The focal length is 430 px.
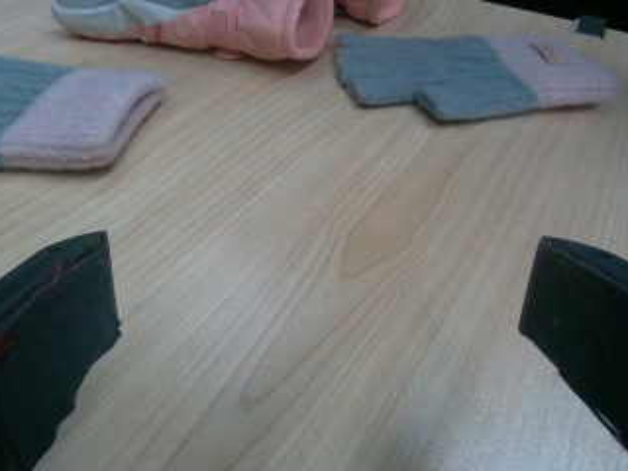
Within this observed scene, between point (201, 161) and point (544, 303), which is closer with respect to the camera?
point (544, 303)

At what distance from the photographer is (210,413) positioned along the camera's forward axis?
0.389 feet

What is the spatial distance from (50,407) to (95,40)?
30.4 centimetres

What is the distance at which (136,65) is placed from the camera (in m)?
0.268

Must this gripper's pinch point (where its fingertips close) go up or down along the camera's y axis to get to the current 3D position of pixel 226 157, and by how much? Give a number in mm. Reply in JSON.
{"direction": "up", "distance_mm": 45}

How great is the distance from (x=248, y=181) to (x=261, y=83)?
0.323ft

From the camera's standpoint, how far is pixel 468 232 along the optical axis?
0.183 metres

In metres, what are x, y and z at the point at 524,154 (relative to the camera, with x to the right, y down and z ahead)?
(0.109, -0.042, 0.231)

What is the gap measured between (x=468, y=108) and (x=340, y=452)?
0.197 meters

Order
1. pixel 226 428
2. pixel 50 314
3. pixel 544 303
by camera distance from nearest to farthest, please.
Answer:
pixel 50 314
pixel 544 303
pixel 226 428

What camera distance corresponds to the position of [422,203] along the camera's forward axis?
0.194 metres

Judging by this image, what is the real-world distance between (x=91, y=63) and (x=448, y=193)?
0.236 m

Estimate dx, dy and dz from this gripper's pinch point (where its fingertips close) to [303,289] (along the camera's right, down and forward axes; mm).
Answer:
(-4, 12, 39)

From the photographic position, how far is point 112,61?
269 millimetres

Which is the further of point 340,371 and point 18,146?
point 18,146

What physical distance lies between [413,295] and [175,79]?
0.649 feet

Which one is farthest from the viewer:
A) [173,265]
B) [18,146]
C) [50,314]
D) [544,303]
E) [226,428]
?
[18,146]

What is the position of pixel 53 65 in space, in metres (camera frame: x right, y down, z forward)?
(-0.148, -0.097, 0.230)

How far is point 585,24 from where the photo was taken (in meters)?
0.375

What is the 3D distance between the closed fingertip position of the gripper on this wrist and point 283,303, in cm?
3.9

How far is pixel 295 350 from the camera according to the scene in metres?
0.136

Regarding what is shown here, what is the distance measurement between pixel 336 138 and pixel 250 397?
14.5cm

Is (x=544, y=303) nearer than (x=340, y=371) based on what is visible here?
Yes

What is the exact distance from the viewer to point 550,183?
0.702ft

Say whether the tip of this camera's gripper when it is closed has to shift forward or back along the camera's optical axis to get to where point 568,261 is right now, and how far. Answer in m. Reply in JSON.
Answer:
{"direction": "back", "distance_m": 0.033}

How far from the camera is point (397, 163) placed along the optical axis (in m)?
0.214

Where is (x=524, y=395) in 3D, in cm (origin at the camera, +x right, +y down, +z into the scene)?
(6.4, 4.9, 13.4)
